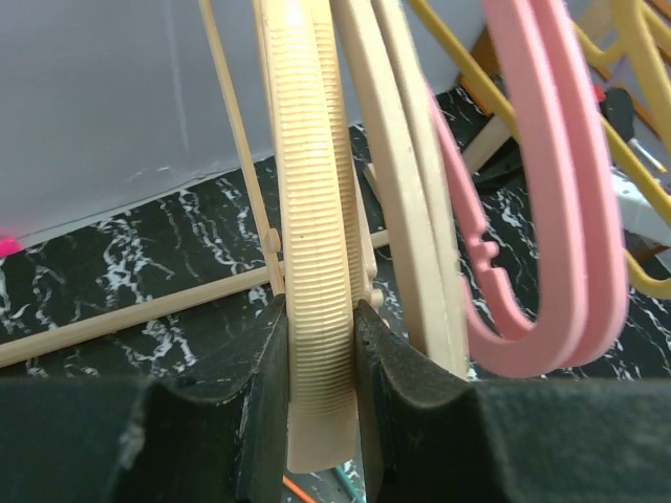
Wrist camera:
1. How far does point 186,53 lie from the point of view of this shot?
(a) 233 millimetres (b) 902 millimetres (c) 1777 millimetres (d) 458 millimetres
d
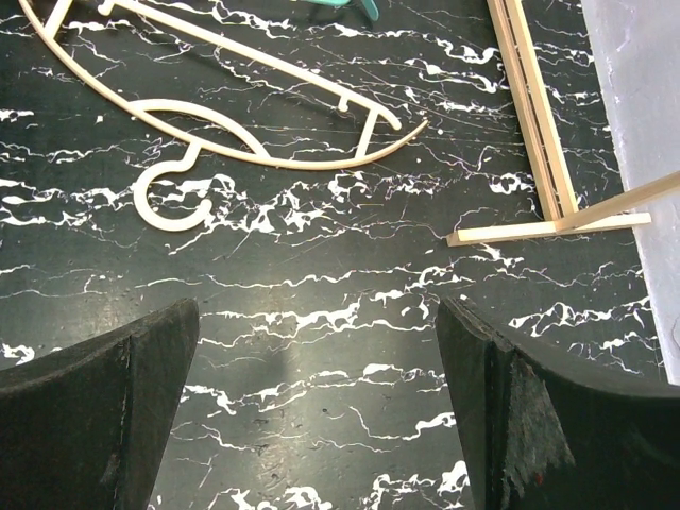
2. How far does point 4,395 lie from the point of view of this shot?
(a) 186 millimetres (b) 317 millimetres (c) 64 millimetres (d) 109 millimetres
c
